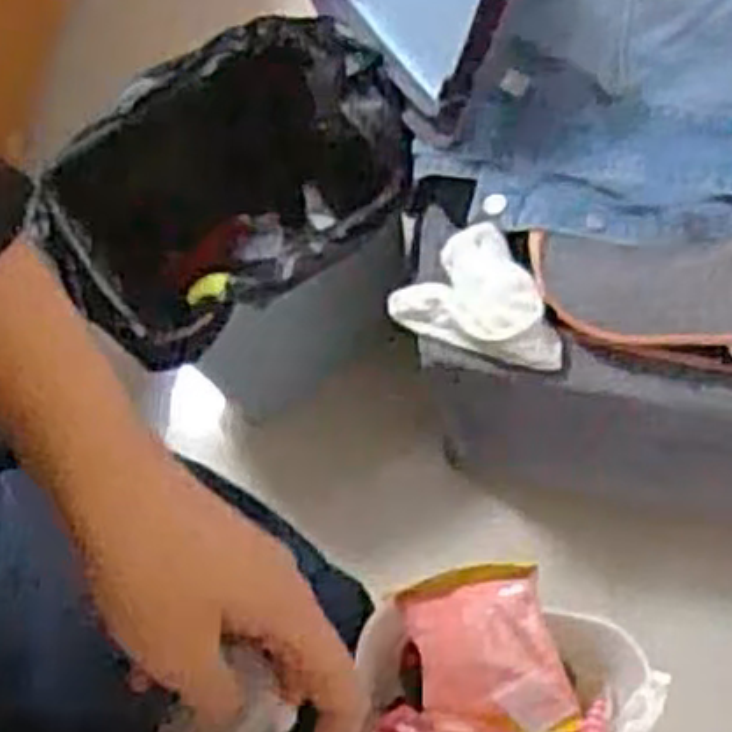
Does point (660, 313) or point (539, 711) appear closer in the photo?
point (539, 711)

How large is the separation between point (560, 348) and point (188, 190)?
0.44m

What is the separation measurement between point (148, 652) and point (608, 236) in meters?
0.63

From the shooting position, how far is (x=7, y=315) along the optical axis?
339mm

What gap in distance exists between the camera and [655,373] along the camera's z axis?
0.92 meters

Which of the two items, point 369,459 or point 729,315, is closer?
point 729,315

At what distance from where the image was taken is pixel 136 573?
355 millimetres

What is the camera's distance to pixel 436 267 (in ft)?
3.14

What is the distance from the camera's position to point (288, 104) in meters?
1.07

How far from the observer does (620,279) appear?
0.88 m

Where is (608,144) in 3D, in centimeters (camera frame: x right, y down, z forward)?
(18.0, -16.5, 90.5)

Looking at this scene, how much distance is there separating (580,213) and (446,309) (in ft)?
0.41

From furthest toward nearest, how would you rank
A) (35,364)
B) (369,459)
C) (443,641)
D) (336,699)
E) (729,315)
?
(369,459)
(729,315)
(443,641)
(336,699)
(35,364)

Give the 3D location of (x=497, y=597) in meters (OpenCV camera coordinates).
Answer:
(0.046, 0.080, 0.436)

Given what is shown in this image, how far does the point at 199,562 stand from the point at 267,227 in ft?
2.86

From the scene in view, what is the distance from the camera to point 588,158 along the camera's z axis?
2.992 ft

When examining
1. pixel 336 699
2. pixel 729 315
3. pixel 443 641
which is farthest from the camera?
pixel 729 315

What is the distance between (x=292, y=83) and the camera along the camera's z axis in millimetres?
1047

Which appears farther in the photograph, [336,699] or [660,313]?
[660,313]

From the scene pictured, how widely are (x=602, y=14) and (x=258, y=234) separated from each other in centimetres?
43.7

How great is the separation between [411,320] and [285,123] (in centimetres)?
26.1

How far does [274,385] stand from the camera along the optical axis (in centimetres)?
115.4

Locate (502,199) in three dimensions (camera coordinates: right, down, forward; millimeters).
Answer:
(106, -129, 947)
